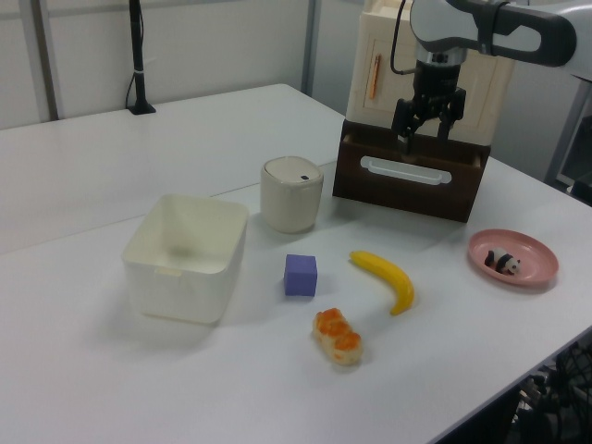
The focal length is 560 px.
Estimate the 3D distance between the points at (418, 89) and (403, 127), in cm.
6.9
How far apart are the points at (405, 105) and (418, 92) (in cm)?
3.6
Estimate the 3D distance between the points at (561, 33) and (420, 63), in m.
0.337
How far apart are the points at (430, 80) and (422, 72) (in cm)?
2.2
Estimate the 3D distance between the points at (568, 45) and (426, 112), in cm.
34.9
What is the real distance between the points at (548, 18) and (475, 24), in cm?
9.7
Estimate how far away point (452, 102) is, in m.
1.049
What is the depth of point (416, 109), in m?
0.995
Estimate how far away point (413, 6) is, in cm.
80.4
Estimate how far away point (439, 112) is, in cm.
102.2
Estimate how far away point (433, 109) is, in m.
0.997
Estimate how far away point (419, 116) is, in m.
1.010
